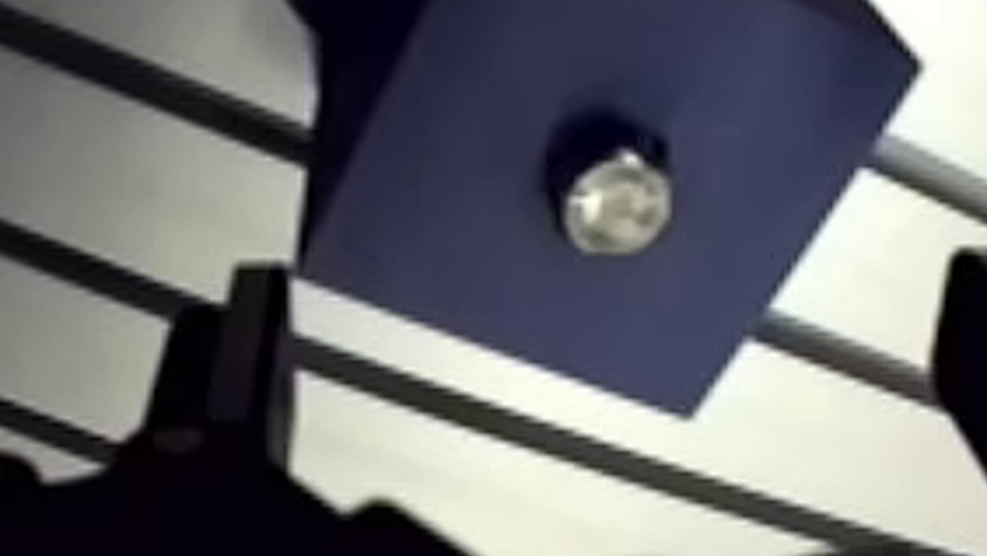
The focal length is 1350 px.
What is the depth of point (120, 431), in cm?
31.9
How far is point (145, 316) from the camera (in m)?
0.303
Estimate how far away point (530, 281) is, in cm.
21.2
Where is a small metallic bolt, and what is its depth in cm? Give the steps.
Pixel: (617, 197)
Opposite edges: (561, 201), (670, 201)
Size in the image = 670 − 561 = 109 px
Real size ≈ 1.6 cm
Distance from the camera = focal length × real size ÷ size in the image = 1350 × 1.6 ÷ 109 = 19.8 cm
